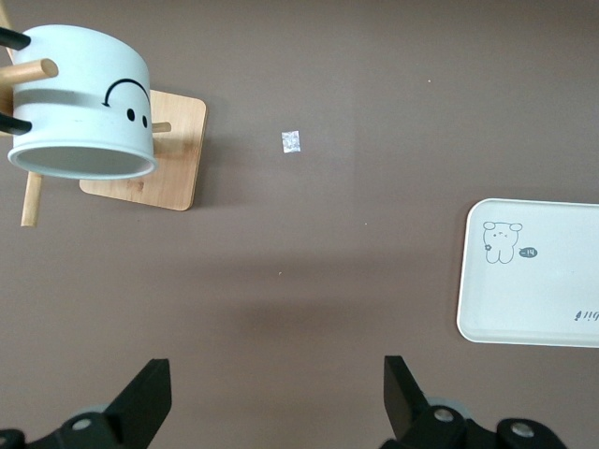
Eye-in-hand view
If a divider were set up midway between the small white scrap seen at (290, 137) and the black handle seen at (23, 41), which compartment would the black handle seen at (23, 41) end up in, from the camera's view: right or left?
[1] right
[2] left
2

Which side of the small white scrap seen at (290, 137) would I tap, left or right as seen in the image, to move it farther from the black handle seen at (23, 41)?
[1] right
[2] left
2

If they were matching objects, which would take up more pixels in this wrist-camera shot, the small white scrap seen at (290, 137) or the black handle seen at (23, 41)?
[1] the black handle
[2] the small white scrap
1

